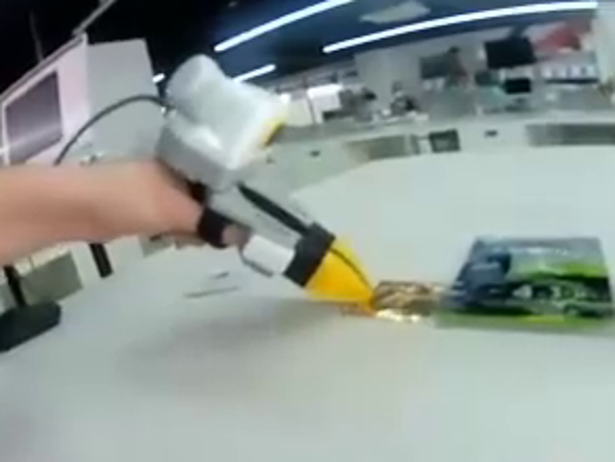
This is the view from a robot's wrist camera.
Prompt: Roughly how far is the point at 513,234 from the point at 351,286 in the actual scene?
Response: Somewhere around 19.3 cm.

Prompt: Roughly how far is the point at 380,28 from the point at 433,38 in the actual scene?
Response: Somewhere around 57.7 cm.

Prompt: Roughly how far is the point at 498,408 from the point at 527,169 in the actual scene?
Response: Somewhere around 64.6 cm.

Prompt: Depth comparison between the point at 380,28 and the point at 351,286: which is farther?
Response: It's the point at 380,28.

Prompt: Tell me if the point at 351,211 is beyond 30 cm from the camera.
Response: yes

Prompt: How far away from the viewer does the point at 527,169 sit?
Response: It's roughly 70.8 cm from the lens.

